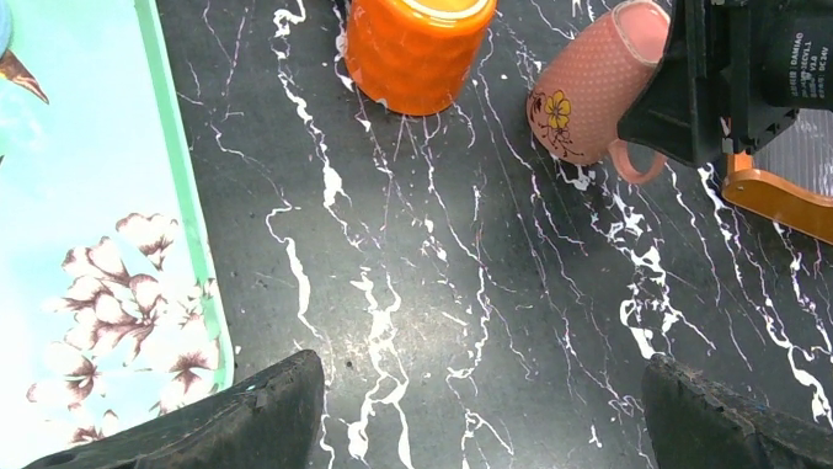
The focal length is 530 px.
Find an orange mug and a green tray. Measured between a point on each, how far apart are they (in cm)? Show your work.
Orange mug: at (415, 49), depth ≈ 32.1 cm
Green tray: at (89, 185), depth ≈ 29.0 cm
Difference across the image ≈ 19.7 cm
Depth difference = 32.1 − 29.0 = 3.1 cm
Straight-line distance = √(difference across the image² + depth difference²) = √(19.7² + 3.1²) = 19.9 cm
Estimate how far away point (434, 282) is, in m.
0.354
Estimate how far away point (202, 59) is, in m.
0.336
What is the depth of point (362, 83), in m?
0.365
